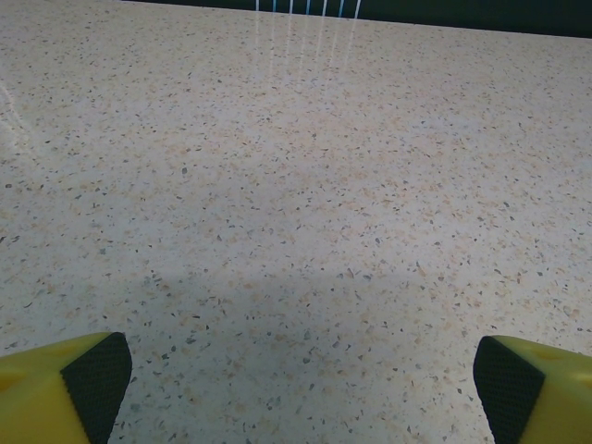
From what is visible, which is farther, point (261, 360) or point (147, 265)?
point (147, 265)

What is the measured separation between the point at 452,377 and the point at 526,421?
0.327 feet

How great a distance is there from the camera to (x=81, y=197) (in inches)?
8.20

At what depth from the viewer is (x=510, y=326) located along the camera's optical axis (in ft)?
0.60

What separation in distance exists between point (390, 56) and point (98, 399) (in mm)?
364

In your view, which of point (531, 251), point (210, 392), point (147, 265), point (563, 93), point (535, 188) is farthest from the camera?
point (563, 93)

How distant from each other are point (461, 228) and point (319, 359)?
4.82 inches

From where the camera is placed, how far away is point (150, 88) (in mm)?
281

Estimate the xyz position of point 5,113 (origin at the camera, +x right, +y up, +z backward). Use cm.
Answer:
(-20.2, 7.5, -24.7)

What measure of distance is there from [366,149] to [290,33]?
17.9cm

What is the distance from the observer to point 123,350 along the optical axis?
0.09m

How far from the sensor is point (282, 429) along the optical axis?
145mm

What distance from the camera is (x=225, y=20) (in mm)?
365

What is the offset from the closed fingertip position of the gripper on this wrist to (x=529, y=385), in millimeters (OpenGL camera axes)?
(46, 1, 21)

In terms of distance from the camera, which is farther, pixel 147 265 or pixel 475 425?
pixel 147 265

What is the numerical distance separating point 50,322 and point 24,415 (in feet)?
0.40

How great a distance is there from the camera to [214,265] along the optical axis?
18.9 cm

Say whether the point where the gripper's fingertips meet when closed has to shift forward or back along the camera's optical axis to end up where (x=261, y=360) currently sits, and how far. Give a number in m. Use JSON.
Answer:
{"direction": "forward", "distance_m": 0.068}

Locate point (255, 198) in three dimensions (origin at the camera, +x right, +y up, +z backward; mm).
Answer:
(-24, 14, -220)

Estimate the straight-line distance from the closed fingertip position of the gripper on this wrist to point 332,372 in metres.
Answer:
0.08

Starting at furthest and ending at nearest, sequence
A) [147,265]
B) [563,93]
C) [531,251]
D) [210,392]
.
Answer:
1. [563,93]
2. [531,251]
3. [147,265]
4. [210,392]

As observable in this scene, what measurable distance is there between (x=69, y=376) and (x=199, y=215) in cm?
14.2

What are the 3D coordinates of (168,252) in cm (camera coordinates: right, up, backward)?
(-6.8, -1.6, -19.1)

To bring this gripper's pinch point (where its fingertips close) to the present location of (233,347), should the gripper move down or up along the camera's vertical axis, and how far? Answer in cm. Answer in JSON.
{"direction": "down", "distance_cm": 2.3}

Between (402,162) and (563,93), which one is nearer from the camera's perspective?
(402,162)

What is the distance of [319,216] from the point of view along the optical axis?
0.22 meters

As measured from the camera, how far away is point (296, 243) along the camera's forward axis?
0.20 metres
